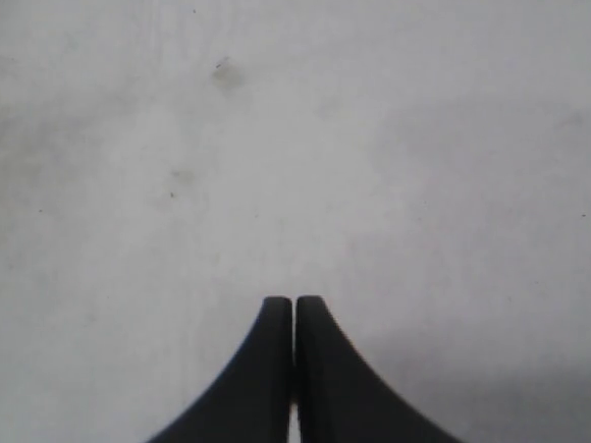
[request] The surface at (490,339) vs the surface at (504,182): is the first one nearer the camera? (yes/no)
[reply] Yes
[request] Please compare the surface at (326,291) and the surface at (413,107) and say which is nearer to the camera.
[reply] The surface at (326,291)
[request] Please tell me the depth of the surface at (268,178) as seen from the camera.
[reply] About 8.4 in
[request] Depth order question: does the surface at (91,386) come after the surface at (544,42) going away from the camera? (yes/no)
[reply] No
